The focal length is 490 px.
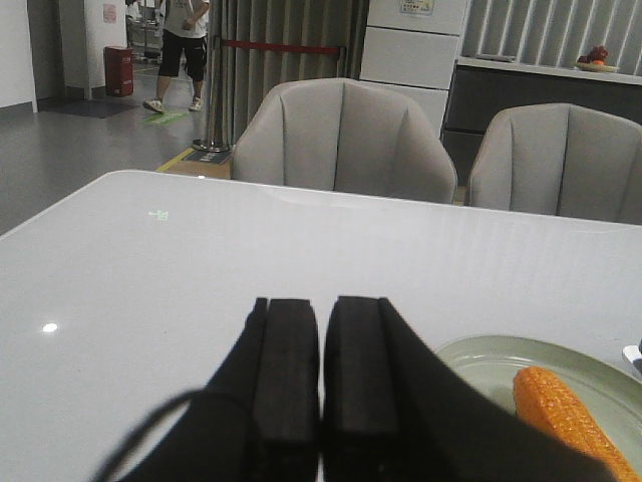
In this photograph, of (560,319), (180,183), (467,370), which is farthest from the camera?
(180,183)

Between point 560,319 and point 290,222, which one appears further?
point 290,222

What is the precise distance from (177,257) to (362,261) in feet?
0.75

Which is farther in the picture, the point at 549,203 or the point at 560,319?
the point at 549,203

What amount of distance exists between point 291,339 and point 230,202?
69.7 centimetres

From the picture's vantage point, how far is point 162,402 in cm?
36.6

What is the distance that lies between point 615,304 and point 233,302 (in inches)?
17.42

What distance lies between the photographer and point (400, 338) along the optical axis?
0.09 m

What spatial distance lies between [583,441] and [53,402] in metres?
0.36

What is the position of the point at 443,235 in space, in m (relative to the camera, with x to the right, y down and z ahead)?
(0.183, 0.026, 0.739)

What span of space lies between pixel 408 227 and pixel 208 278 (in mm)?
338

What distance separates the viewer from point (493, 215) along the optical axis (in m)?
0.85

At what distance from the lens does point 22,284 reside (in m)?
0.50

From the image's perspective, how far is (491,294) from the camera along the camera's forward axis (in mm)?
577

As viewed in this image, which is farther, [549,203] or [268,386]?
[549,203]

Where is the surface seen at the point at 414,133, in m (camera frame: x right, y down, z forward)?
(0.205, -0.188, 1.088)

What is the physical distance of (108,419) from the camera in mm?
346

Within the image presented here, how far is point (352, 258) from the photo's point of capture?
0.63 m

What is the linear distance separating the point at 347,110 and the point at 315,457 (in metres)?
1.10

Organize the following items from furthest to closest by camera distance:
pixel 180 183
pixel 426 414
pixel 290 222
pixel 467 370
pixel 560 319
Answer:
pixel 180 183, pixel 290 222, pixel 560 319, pixel 467 370, pixel 426 414

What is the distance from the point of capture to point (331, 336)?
0.10 meters

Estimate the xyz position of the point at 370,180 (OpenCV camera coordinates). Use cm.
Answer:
(11.2, -8.8, 112.7)

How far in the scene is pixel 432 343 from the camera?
472 mm
